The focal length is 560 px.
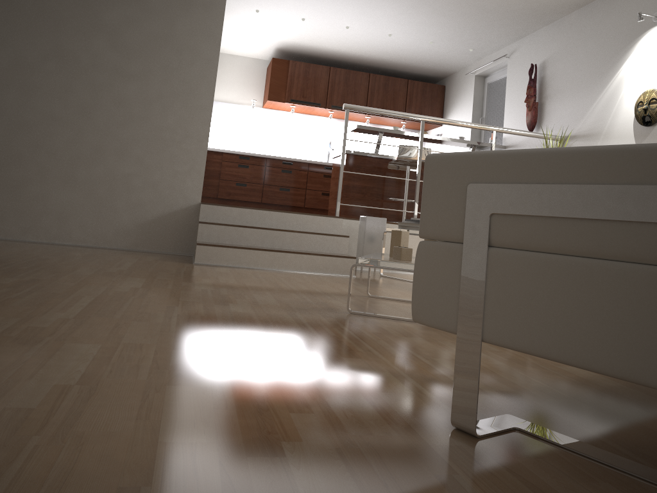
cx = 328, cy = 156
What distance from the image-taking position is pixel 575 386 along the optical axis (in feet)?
5.26

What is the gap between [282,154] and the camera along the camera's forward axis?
8666 mm

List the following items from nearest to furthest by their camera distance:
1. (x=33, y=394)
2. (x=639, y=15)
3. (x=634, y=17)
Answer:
(x=33, y=394) < (x=639, y=15) < (x=634, y=17)

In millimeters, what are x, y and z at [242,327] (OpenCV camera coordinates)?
(-299, 596, 1964)

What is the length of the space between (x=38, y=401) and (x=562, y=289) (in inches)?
39.3

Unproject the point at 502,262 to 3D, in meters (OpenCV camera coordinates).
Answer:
(0.34, 0.21, 1.11)

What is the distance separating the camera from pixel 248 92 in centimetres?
865

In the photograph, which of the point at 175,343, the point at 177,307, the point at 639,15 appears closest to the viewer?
the point at 175,343

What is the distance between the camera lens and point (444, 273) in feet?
4.00

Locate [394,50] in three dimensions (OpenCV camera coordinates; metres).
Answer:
(0.90, -1.45, 7.66)

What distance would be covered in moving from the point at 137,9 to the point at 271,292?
305 cm

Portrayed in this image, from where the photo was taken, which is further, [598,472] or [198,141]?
[198,141]

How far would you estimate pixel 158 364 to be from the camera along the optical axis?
4.57 feet

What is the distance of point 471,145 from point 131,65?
13.1 ft

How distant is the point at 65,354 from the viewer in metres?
1.40

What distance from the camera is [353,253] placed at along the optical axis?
200 inches

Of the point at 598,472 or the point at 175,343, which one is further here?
the point at 175,343

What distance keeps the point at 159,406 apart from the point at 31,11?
4452 mm

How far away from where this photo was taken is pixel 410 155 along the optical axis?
6030mm

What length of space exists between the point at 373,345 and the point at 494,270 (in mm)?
872

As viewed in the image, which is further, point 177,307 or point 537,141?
point 537,141

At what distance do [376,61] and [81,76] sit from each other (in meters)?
4.57

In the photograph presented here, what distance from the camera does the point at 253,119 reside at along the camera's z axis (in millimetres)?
8609
